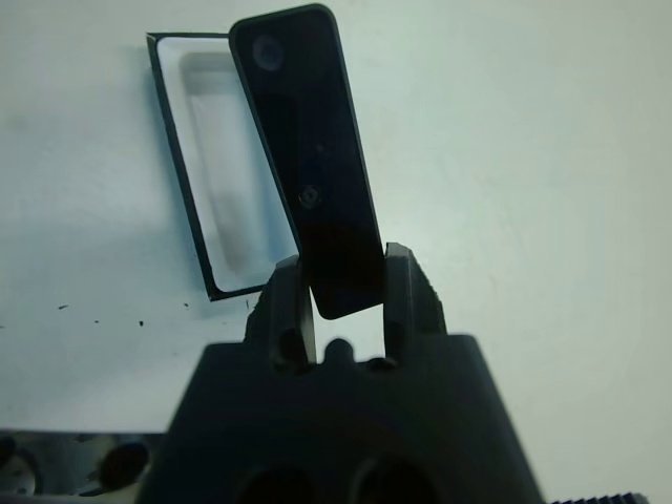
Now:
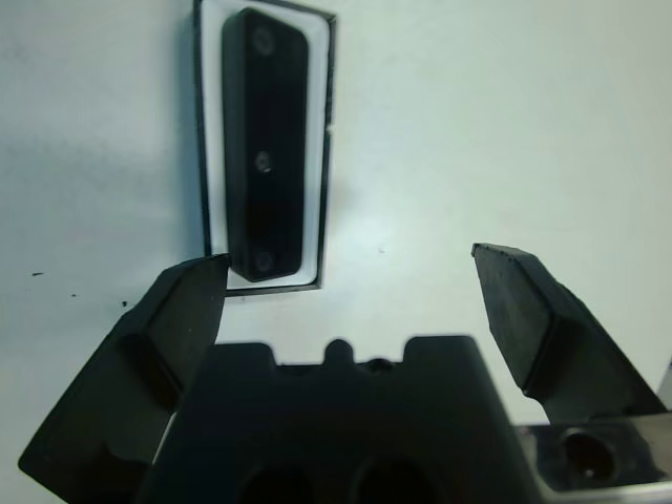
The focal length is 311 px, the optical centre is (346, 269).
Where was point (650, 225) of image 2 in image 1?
[655, 168]
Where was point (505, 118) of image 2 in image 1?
[464, 92]
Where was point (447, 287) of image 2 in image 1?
[448, 264]
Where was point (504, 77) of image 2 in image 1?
[453, 55]
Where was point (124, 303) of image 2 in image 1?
[141, 323]
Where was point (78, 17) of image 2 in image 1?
[64, 85]
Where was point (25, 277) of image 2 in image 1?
[53, 310]
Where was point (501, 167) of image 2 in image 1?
[473, 139]
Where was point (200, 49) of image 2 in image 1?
[163, 87]
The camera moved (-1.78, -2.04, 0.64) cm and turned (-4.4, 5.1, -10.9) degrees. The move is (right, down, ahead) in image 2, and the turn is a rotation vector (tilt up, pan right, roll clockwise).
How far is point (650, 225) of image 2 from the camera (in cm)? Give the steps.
In image 1: (655, 168)
Lens distortion: too large to triangulate
Depth by eye ~ 30.4 cm
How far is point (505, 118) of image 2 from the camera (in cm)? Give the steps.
In image 1: (464, 92)
Lens distortion: small
Without the rotation = (464, 92) rotated by (4.4, -5.1, 10.9) degrees = (471, 90)
Disparity in x = 471 - 505 = -34 px
Pixels from centre = 471 - 346 = 125 px
Depth = (focal length * move right - pixels from centre * move ahead) / disparity = (311 * (-1.78) - 125 * 0.64) / (-34) = (-553.58 - 80) / (-34) = -633.58 / (-34) = 18.6 cm
